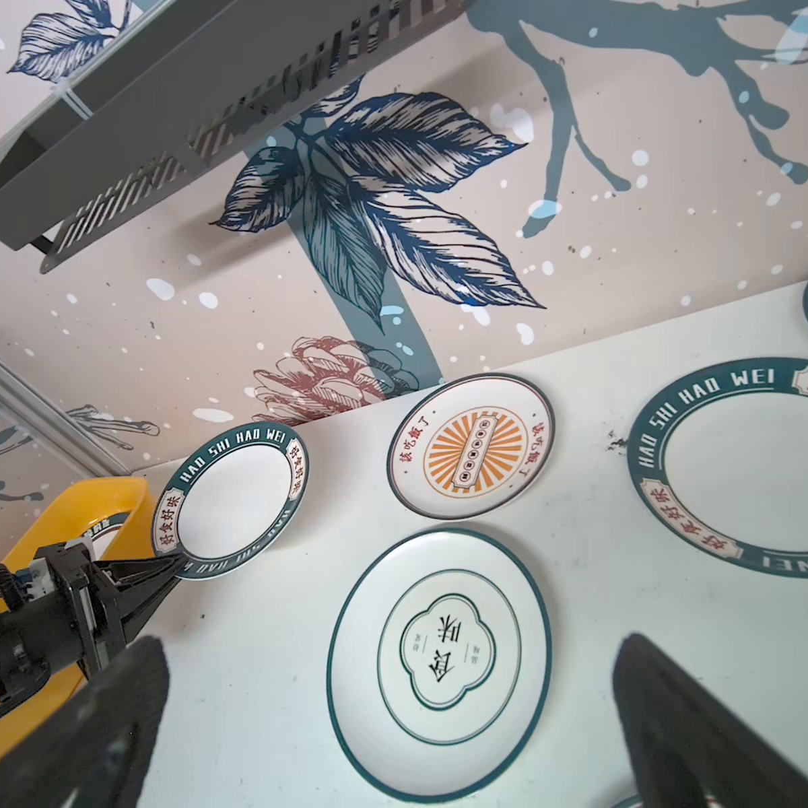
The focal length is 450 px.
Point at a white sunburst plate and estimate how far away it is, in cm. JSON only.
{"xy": [472, 442], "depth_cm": 47.8}
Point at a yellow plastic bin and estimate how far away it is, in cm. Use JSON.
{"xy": [104, 497], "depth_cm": 67.5}
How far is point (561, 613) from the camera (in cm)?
33.4
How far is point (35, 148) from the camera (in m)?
0.409
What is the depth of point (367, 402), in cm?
63.8
